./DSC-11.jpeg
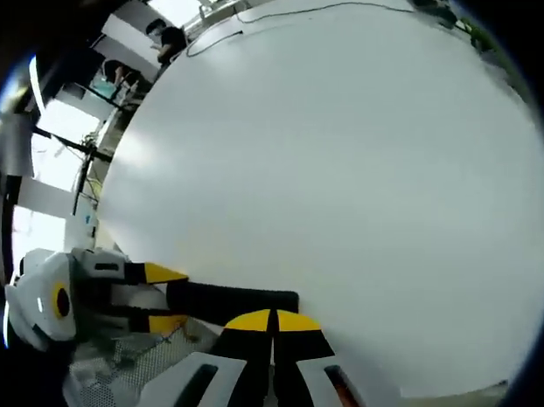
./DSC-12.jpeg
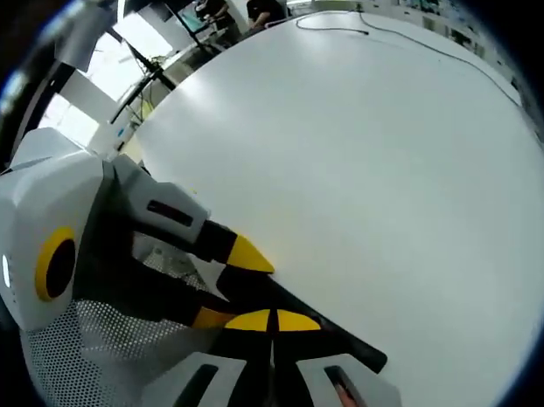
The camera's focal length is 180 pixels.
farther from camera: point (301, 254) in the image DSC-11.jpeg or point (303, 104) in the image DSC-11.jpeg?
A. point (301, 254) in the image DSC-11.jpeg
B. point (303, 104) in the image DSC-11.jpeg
B.

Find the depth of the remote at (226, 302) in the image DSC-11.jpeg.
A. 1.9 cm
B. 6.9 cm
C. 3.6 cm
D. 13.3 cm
D.

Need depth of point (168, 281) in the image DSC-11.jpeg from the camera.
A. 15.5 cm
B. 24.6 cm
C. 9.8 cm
A.

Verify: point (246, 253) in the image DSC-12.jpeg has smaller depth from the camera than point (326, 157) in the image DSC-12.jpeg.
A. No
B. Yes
B.

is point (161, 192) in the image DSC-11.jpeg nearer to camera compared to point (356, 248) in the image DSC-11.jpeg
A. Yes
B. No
B.

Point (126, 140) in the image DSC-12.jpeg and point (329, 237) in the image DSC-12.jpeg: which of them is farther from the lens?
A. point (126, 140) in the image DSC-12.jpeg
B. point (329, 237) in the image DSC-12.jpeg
A.

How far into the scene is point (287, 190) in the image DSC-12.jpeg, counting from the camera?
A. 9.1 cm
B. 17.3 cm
B.

